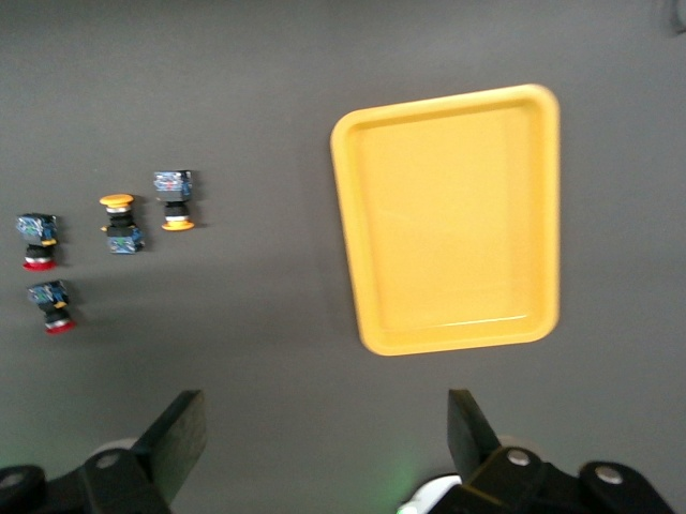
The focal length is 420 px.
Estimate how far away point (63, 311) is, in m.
0.625
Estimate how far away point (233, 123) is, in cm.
53.3
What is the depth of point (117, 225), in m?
0.557
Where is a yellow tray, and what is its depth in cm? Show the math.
Location: (448, 181)
Endpoints: (441, 97), (472, 346)
Size in pixels = √((472 − 441)² + (346 − 97)²) = 251 px
True size ≈ 33.3 cm
Depth = focal length × true size ÷ size in pixels = 420 × 33.3 ÷ 251 = 55.7 cm
